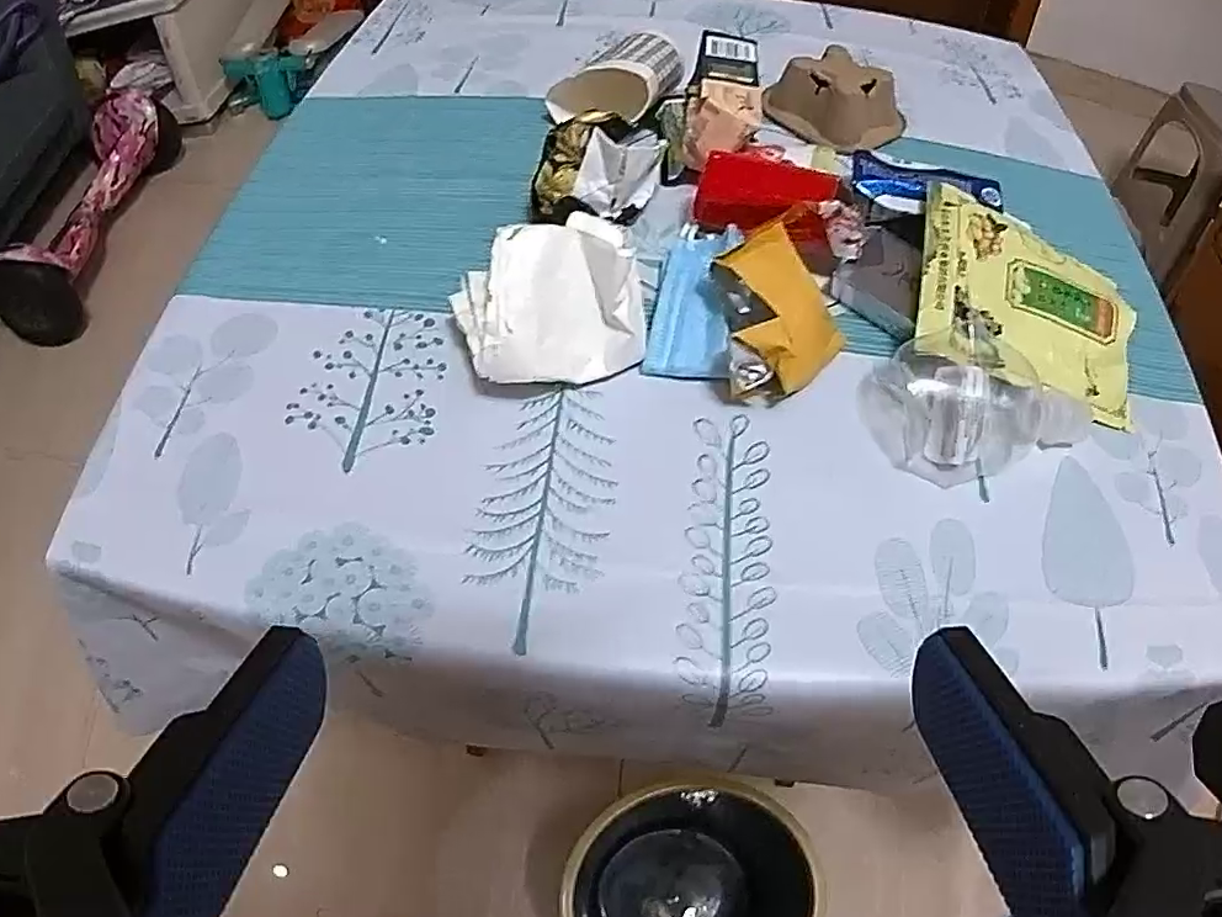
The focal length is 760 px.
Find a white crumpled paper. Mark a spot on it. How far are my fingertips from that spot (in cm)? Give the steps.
Where the fingertips would meet: pixel (609, 621), depth: about 13.1 cm
White crumpled paper: pixel (547, 314), depth: about 39.4 cm
Forward = object depth - fingertip depth = 39.4 - 13.1 = 26.3 cm
Right of the fingertips: about -3.3 cm
Down from the fingertips: about -9.1 cm
Total distance = sqrt(forward^2 + right^2 + down^2) = sqrt(26.3^2 + (-3.3)^2 + (-9.1)^2) = 28.0 cm
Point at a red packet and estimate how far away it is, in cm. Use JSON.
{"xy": [756, 191], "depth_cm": 43.1}
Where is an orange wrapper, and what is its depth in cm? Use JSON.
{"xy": [775, 321], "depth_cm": 38.5}
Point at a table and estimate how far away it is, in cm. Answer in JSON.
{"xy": [393, 579], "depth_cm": 35.7}
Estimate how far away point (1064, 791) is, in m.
0.070
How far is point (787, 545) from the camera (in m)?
0.359
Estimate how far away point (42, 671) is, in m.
0.889
